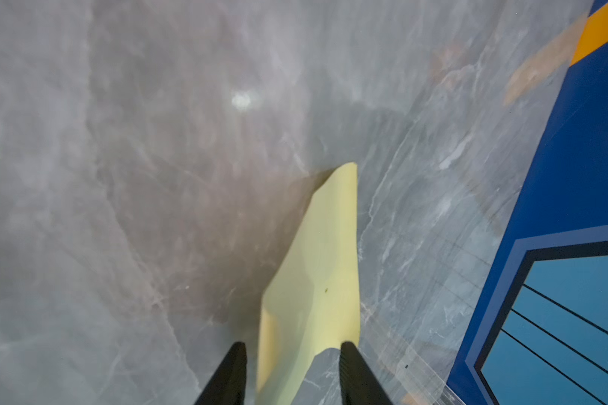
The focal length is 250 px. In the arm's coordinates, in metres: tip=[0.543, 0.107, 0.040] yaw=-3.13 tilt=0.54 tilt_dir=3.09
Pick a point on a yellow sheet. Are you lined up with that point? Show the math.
Yellow sheet: pixel (310, 303)
Spot straight below the gripper: (271, 313)
Gap right in the picture ≈ 0.020 m
Gap up in the picture ≈ -0.003 m
Picture right, in the arm's axes = (cos(yaw), sin(yaw)) = (cos(-3.13), sin(-3.13)) = (-1.000, -0.012)
Picture up, in the arm's axes = (-sin(yaw), cos(yaw)) = (0.012, -1.000)
Move = gap right · picture right + gap up · picture up = 0.020 · (-1.000, -0.012) + (-0.003) · (0.012, -1.000) = (-0.020, 0.003) m
Target = tip + move = (0.543, 0.107) + (-0.020, 0.003) = (0.523, 0.110) m
Distance to move = √((-0.020)² + 0.003²) = 0.02022 m
Lined up (within 0.02 m)? 0.02022 ≥ 0.02, so no
